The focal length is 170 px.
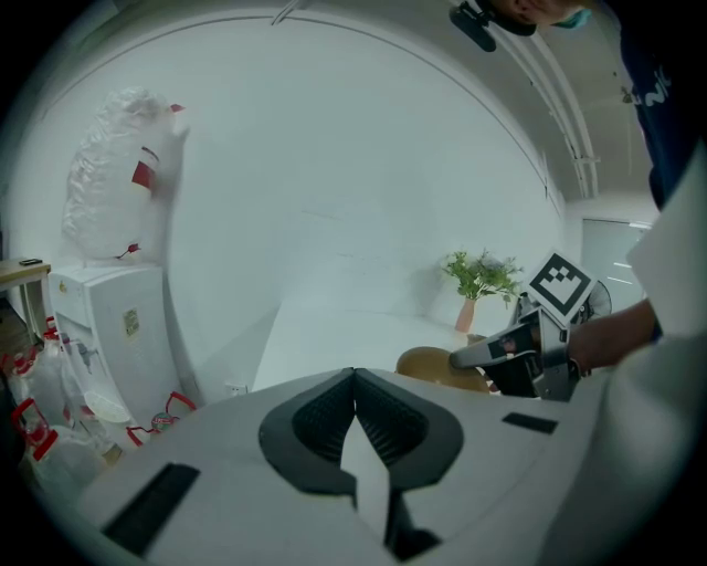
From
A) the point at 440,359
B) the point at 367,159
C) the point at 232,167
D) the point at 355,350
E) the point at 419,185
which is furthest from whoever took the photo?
the point at 419,185

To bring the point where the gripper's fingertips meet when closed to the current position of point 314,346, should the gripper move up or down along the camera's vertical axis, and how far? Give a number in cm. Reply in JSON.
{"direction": "down", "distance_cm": 7.5}

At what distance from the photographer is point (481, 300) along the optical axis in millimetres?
825

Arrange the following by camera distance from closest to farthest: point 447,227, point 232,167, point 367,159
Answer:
point 232,167 < point 367,159 < point 447,227

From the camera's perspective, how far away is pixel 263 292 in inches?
19.69

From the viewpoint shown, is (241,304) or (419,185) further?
(419,185)

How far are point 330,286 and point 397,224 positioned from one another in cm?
33.1

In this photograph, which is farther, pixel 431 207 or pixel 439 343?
pixel 431 207

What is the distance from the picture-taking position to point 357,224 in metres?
0.544

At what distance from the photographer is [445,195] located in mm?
622

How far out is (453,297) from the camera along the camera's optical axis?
29.31 inches

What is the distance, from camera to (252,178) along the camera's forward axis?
0.419 metres

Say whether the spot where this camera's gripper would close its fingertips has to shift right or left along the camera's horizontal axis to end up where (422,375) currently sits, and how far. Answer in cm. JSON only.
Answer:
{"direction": "right", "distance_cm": 8.3}

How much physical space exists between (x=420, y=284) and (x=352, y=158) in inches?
21.45

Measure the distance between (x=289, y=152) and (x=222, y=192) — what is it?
0.248 m

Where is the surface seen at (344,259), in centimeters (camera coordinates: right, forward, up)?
(-3.1, 55.5, 8.5)

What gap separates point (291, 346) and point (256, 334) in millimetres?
299

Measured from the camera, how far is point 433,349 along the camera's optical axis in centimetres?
21.3

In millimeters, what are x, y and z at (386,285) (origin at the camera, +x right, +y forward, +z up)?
(124, 621, -5)

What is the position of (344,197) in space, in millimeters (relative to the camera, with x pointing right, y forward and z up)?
(-30, 512, 288)

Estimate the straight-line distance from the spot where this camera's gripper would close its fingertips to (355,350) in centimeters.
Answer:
25.1

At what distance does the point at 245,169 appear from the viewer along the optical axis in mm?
406

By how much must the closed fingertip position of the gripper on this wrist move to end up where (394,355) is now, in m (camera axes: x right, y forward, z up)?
(0.085, 0.241, -0.106)

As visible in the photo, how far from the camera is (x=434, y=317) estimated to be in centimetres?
70.8

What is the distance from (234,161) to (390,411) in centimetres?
67.6

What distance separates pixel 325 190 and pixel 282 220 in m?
0.167

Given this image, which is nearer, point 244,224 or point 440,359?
point 440,359
